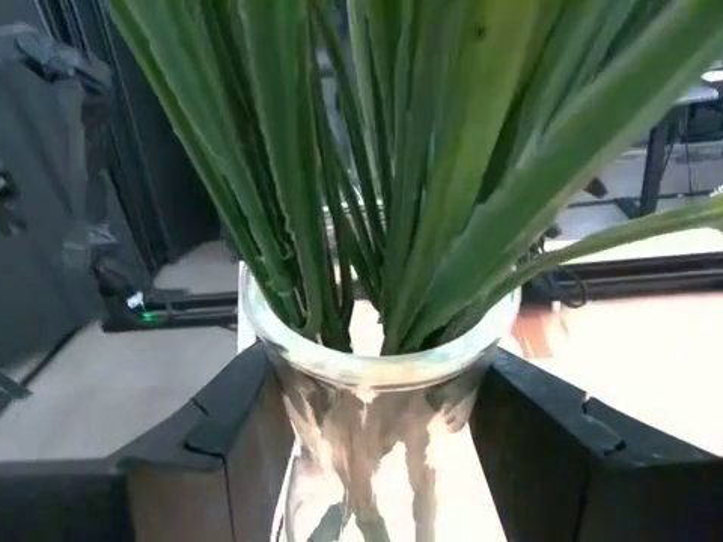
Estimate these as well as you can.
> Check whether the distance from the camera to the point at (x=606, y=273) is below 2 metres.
yes
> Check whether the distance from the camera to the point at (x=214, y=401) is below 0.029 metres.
no
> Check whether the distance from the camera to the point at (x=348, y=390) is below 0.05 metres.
no
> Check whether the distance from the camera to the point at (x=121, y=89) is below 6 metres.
yes
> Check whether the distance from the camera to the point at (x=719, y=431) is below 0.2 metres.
no
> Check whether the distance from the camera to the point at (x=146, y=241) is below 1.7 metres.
no
